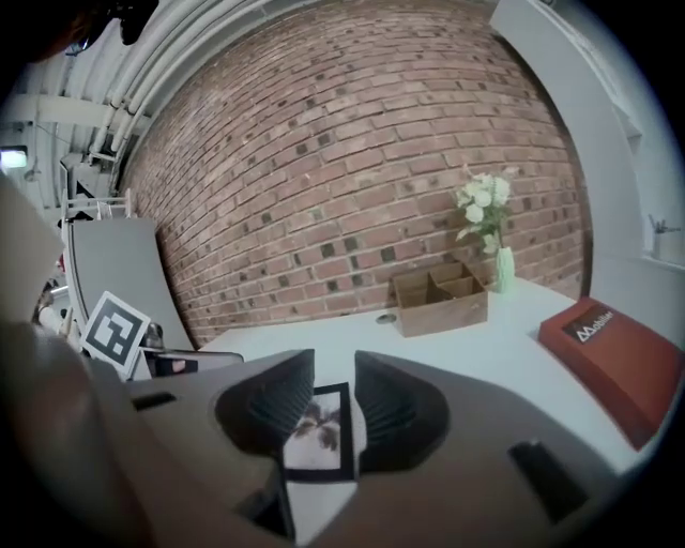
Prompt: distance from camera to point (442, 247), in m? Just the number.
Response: 0.422

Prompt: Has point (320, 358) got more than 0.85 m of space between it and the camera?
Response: nope

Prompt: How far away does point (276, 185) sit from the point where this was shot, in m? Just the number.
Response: 0.487

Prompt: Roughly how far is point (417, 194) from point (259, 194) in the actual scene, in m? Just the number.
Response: 0.517

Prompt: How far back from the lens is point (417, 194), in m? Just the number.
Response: 0.406

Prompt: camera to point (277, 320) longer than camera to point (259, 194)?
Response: yep

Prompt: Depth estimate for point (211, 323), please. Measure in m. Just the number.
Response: 0.730

